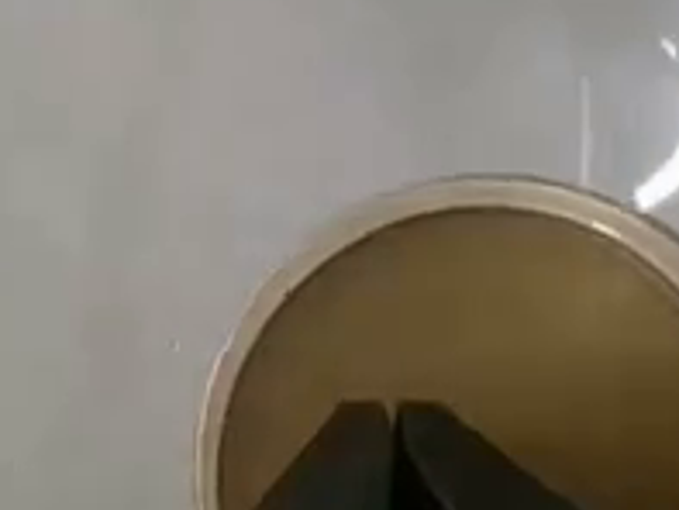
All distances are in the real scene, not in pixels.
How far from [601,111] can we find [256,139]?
7.1cm

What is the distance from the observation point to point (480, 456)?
9.2 centimetres

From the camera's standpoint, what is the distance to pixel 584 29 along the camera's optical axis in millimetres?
229

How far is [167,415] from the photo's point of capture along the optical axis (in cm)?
23.1

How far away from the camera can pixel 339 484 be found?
0.277 ft

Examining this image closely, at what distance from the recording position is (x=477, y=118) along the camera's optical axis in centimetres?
22.9

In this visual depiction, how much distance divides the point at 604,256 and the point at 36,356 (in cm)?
15.3

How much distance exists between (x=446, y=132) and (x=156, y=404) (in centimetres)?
8.2

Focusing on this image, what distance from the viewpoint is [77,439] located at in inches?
9.21

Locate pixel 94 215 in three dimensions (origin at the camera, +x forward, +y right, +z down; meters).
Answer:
(0.243, -0.054, -0.009)

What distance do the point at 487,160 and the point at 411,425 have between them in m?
0.14

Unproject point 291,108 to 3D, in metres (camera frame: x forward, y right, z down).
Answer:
(0.238, -0.010, -0.031)

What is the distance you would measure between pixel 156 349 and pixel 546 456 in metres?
0.13

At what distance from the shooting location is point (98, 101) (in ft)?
0.81

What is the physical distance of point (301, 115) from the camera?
0.24 metres

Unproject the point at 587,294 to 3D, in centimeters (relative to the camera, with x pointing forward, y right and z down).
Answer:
(12.1, 2.6, 0.4)

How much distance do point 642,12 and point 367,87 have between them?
0.06 metres

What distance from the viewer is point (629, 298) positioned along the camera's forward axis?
0.12 meters
